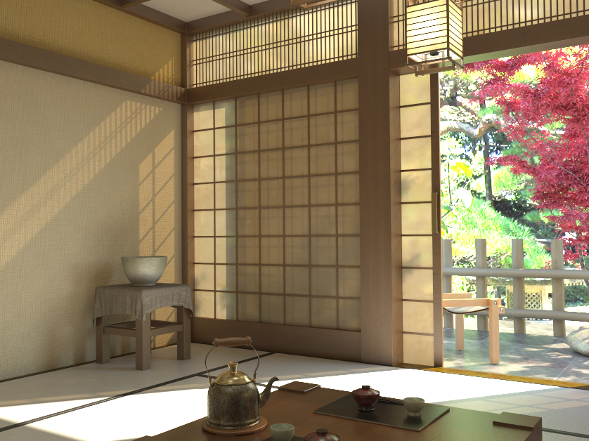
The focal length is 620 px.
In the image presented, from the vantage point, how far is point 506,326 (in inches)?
317

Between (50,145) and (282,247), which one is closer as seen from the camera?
(50,145)

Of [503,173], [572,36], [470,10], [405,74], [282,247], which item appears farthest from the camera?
[503,173]

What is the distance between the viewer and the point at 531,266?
10.1 m

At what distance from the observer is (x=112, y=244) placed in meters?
5.12

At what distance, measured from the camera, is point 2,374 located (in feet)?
14.0

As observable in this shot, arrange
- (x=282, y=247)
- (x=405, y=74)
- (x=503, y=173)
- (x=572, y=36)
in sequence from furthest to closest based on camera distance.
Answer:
1. (x=503, y=173)
2. (x=282, y=247)
3. (x=405, y=74)
4. (x=572, y=36)

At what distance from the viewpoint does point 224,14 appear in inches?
220

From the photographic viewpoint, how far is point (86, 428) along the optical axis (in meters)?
3.16

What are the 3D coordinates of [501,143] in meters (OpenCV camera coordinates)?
(3.38, -1.26, 10.29)

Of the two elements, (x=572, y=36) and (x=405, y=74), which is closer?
(x=572, y=36)

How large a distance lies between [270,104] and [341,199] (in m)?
1.09

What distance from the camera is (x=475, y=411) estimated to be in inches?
88.9

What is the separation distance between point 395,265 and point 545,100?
2.98m

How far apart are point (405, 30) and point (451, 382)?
7.58 ft

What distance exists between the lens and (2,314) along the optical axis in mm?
4282

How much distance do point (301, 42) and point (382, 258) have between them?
1958 mm

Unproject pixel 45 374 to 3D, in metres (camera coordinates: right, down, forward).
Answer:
(-1.77, 1.10, 4.38)

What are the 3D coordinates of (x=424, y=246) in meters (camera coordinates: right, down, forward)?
(0.98, 0.20, 4.75)

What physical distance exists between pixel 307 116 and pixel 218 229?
135 cm

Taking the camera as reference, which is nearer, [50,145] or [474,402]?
[474,402]

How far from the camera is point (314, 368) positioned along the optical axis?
457cm

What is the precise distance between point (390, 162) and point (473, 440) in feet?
9.79
